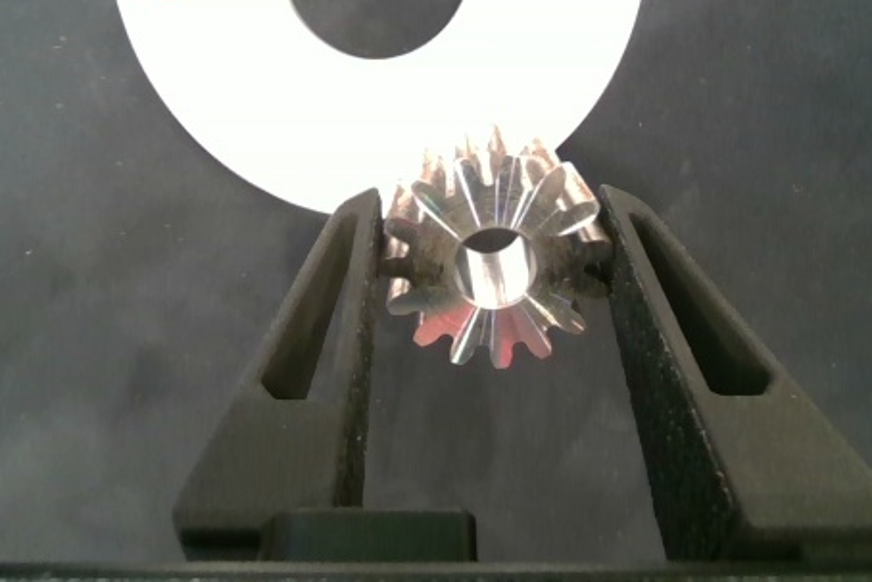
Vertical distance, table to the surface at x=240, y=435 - 0.12 meters
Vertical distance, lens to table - 0.18 meters
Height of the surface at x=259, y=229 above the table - 0.00 meters
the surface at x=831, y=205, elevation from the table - 0.00 meters
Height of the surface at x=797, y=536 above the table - 0.12 meters
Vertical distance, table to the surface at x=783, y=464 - 0.12 meters
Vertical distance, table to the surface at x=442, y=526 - 0.13 meters
